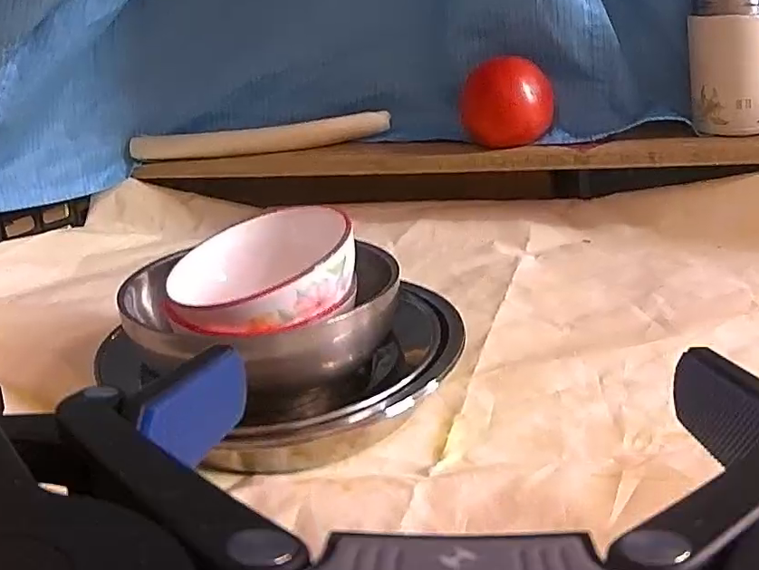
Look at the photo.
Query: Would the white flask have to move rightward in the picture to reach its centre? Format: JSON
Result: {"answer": "no"}
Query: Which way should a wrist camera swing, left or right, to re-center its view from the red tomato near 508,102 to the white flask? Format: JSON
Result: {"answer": "right"}
